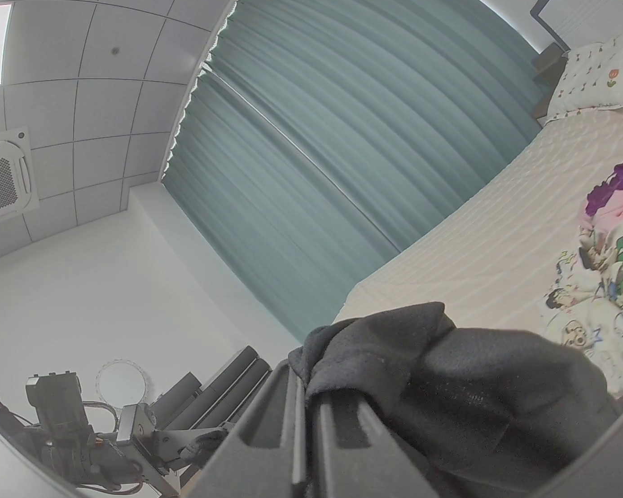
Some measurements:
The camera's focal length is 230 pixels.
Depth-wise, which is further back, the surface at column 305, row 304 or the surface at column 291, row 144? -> the surface at column 305, row 304
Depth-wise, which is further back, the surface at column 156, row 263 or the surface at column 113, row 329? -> the surface at column 156, row 263
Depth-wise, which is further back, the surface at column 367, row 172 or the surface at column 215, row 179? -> the surface at column 215, row 179
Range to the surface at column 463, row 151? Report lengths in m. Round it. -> 1.3 meters
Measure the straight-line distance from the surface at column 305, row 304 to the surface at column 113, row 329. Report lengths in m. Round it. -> 2.0 meters
